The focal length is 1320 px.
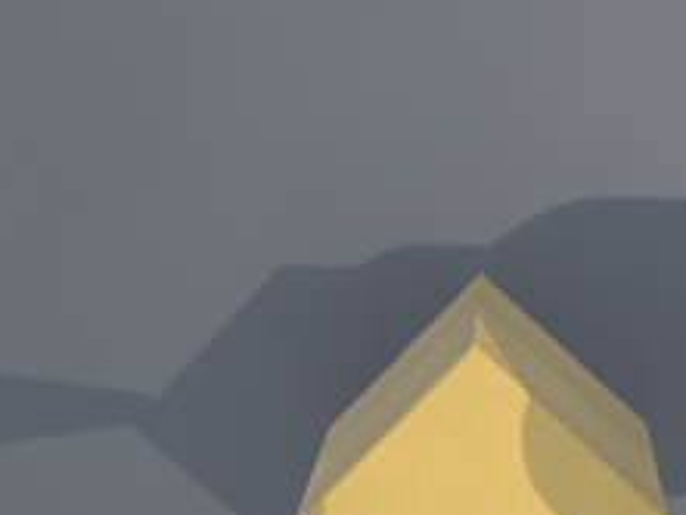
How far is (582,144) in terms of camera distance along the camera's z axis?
0.670 feet

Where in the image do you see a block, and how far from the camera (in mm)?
[485, 482], 181 mm

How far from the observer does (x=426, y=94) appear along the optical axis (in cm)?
20.5

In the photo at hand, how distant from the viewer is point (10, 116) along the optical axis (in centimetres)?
21.5

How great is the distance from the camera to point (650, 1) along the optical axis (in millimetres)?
197

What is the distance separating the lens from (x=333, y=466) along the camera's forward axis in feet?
0.633
